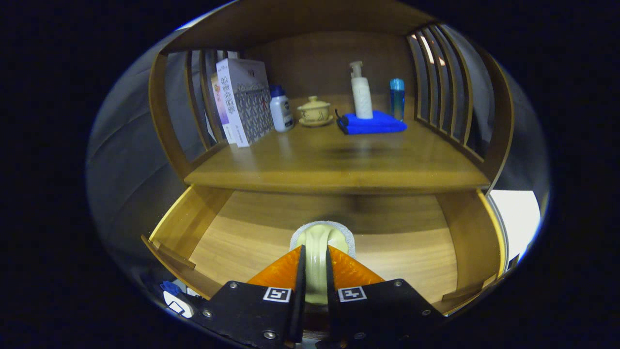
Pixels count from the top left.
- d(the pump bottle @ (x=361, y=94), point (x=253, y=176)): 12.6 in
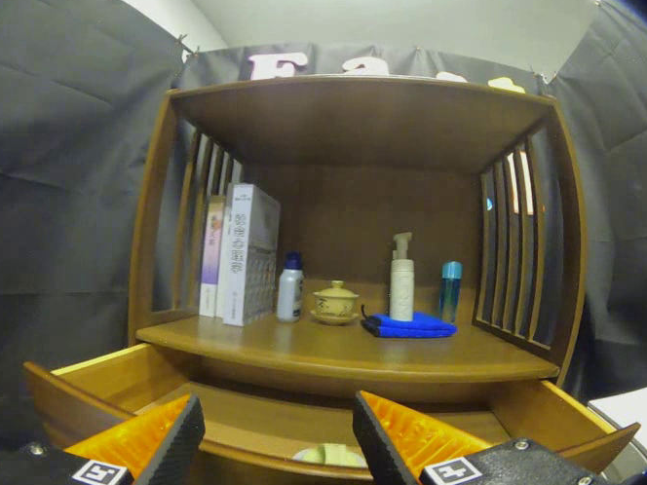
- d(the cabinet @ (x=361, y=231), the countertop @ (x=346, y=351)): 13.8 in
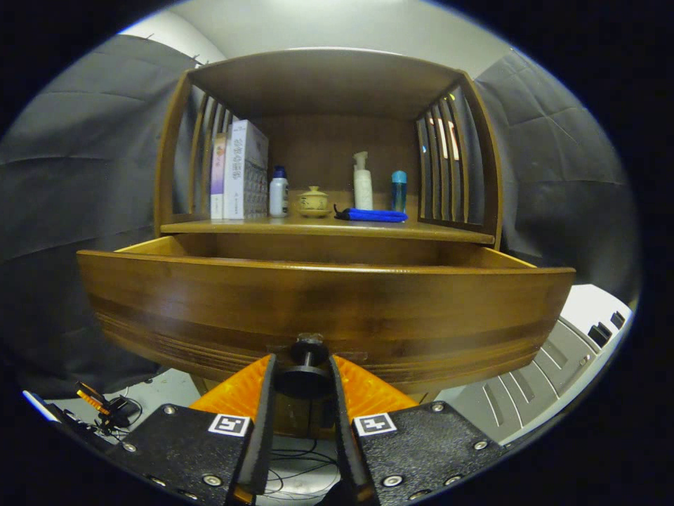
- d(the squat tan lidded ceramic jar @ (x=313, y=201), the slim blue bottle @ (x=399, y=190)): 8.4 in
